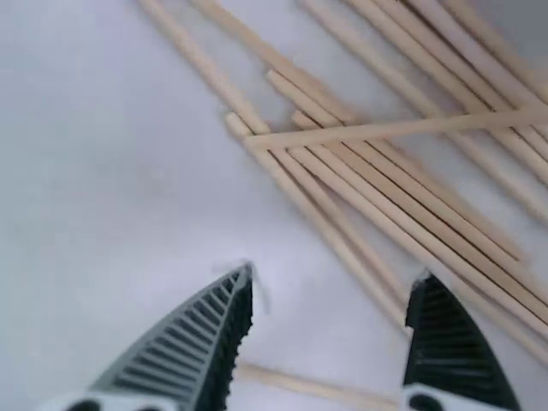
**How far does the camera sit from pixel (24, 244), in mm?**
roughly 151mm

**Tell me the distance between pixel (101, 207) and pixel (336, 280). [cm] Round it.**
roughly 10cm

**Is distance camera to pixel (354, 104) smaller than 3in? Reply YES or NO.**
NO

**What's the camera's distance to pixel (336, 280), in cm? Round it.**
roughly 16cm

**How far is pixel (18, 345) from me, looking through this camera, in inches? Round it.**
roughly 7in

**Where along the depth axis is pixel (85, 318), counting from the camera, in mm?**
roughly 164mm

